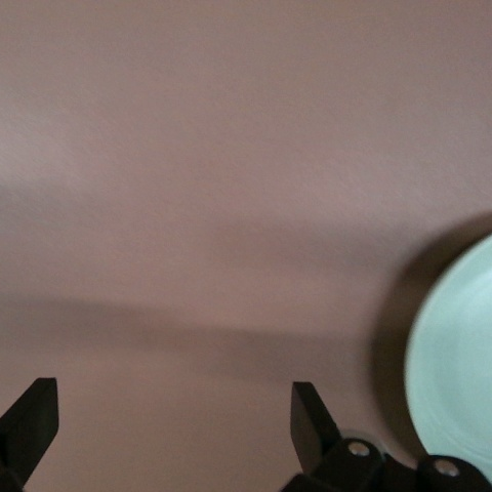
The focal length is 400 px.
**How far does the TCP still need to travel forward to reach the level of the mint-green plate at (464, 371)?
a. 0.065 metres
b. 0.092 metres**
b

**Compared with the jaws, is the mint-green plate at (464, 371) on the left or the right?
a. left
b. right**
b

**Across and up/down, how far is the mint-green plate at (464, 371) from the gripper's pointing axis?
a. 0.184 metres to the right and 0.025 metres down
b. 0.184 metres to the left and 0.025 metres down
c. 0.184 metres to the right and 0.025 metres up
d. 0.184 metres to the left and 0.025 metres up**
a

